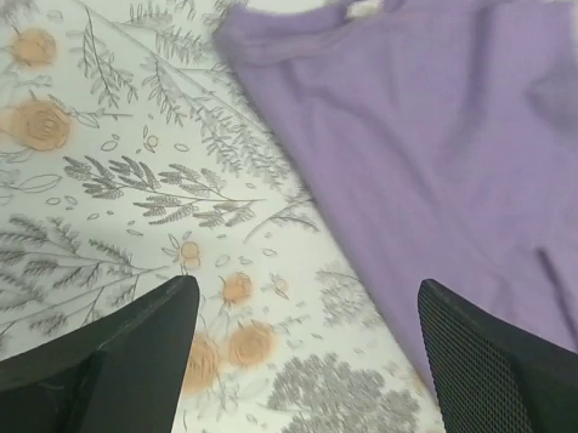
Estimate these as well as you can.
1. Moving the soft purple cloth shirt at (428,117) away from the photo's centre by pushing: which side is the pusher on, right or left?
Left.
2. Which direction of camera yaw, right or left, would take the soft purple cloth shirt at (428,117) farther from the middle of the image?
Left.
